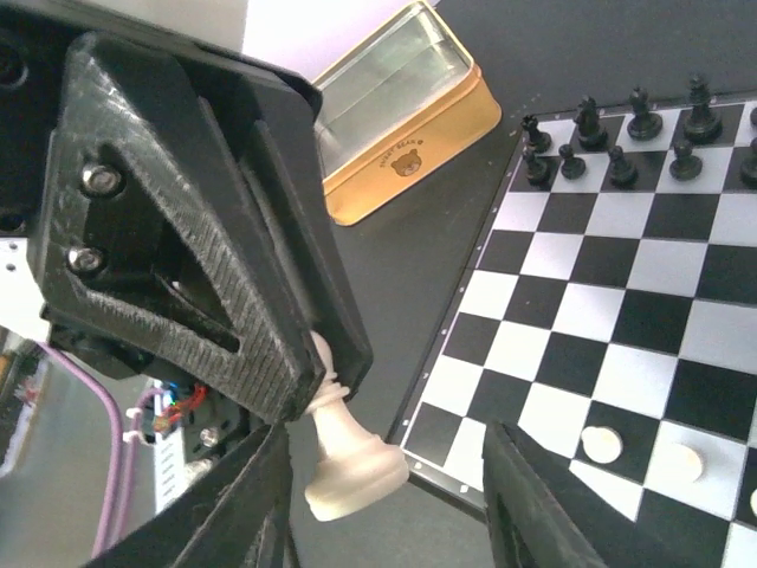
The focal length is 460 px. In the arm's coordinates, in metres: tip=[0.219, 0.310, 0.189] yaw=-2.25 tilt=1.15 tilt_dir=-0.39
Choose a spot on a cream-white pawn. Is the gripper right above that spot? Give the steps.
Cream-white pawn: pixel (358, 470)
Going straight down, the gripper lands at: (387, 446)
Gap right in the image ≈ 0.004 m
Gap up in the image ≈ -0.008 m
Image right, in the arm's axes = (cos(yaw), sin(yaw)) = (cos(-2.25), sin(-2.25)) = (-0.628, -0.778)
Image up, in the arm's axes = (-sin(yaw), cos(yaw)) = (0.778, -0.628)
Move = gap right × image right + gap up × image up = 0.004 × (-0.628, -0.778) + (-0.008) × (0.778, -0.628) = (-0.009, 0.002) m
Goal = tip + move = (0.219, 0.310) + (-0.009, 0.002) = (0.210, 0.312) m
Distance to move = √((-0.009)² + 0.002²) = 0.009 m
Lined up (within 0.02 m)? 0.009 < 0.02, so yes
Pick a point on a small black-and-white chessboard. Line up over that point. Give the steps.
Small black-and-white chessboard: pixel (603, 310)
Going straight down, the gripper lands at: (387, 446)
Gap right in the image ≈ 0.036 m
Gap up in the image ≈ 0.108 m
Image right, in the arm's axes = (cos(yaw), sin(yaw)) = (cos(-2.25), sin(-2.25)) = (-0.628, -0.778)
Image up, in the arm's axes = (-sin(yaw), cos(yaw)) = (0.778, -0.628)
Move = gap right × image right + gap up × image up = 0.036 × (-0.628, -0.778) + 0.108 × (0.778, -0.628) = (0.061, -0.096) m
Goal = tip + move = (0.219, 0.310) + (0.061, -0.096) = (0.280, 0.214) m
Distance to move = √(0.061² + (-0.096)²) = 0.114 m
Lined up to begin with (within 0.02 m)? 0.114 ≥ 0.02, so no
